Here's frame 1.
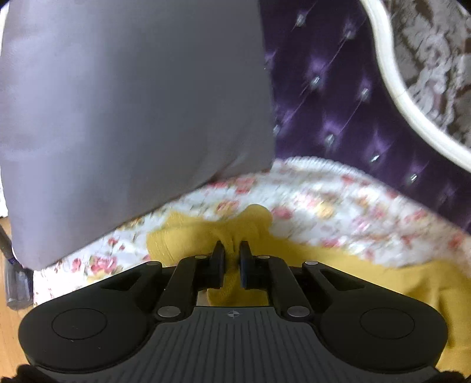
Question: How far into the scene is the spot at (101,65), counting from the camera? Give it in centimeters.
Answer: The spot at (101,65) has a depth from the camera of 12.6 centimetres.

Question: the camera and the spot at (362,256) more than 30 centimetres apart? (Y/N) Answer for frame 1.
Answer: N

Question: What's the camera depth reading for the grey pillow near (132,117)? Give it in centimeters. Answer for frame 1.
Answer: In camera coordinates, the grey pillow near (132,117) has a depth of 15.9 centimetres.

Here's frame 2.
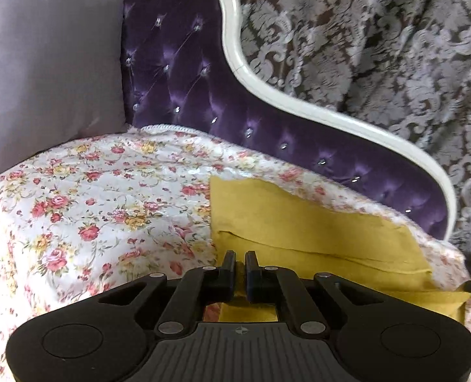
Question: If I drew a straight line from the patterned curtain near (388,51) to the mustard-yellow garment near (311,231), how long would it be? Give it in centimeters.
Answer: The 3D distance between the patterned curtain near (388,51) and the mustard-yellow garment near (311,231) comes to 49.4 centimetres.

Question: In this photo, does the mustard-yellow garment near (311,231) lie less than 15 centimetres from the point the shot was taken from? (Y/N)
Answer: N

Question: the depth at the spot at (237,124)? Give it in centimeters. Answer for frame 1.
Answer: Relative to the camera, the spot at (237,124) sits at a depth of 23.8 centimetres.

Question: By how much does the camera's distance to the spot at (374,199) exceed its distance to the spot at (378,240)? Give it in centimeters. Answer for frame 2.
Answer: How much farther the spot at (374,199) is than the spot at (378,240) from the camera: 14.9 centimetres.

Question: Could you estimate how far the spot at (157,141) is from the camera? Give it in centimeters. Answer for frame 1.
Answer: The distance from the camera to the spot at (157,141) is 18.1 centimetres.

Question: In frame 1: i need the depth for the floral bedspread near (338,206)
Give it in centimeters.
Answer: From where the picture was taken, the floral bedspread near (338,206) is about 27.6 centimetres away.

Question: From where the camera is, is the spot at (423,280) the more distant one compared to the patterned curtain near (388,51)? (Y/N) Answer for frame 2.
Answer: N

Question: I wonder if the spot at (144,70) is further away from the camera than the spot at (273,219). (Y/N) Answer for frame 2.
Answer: Y

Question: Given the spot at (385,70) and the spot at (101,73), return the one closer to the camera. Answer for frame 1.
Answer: In the depth comparison of the spot at (385,70) and the spot at (101,73), the closer one is the spot at (101,73).

